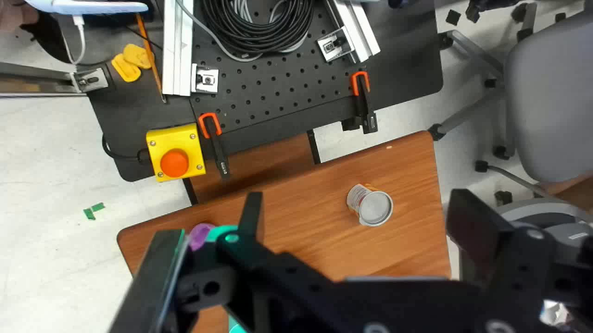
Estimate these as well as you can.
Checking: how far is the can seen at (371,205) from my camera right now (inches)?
22.2 inches.
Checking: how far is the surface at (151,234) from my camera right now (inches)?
22.0 inches.
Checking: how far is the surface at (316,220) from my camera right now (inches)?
24.8 inches.
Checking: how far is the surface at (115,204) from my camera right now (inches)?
48.1 inches.
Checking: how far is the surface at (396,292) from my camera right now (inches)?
3.6 inches.
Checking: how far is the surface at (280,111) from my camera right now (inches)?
22.7 inches.
